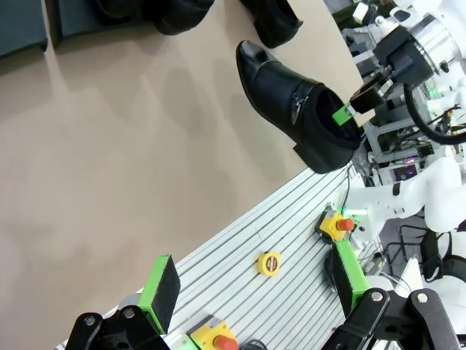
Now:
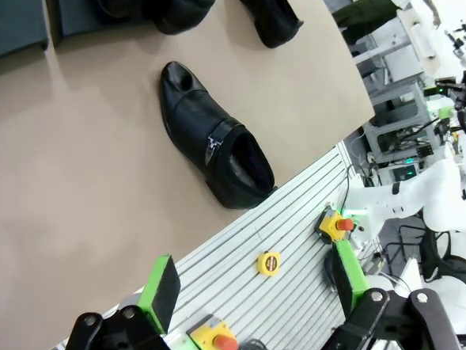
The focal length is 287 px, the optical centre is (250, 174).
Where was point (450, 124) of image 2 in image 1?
[451, 124]
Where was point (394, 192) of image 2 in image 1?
[395, 192]
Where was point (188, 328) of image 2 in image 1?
[189, 328]
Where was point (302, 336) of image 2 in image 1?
[303, 336]
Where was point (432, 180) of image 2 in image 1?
[433, 179]
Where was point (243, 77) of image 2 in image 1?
hidden
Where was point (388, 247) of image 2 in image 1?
[388, 247]
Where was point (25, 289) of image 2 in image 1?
[25, 290]
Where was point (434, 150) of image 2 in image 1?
[435, 149]
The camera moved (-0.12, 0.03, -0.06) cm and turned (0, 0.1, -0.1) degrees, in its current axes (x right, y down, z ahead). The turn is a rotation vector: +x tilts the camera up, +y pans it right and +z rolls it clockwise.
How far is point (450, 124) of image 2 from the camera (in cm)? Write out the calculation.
Same point in image 1: (451, 124)
Lens distortion: too large to triangulate
Depth ≈ 239.4 cm
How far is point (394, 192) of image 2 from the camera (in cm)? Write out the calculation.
Same point in image 1: (395, 192)
Lens distortion: too large to triangulate
Depth ≈ 81.9 cm
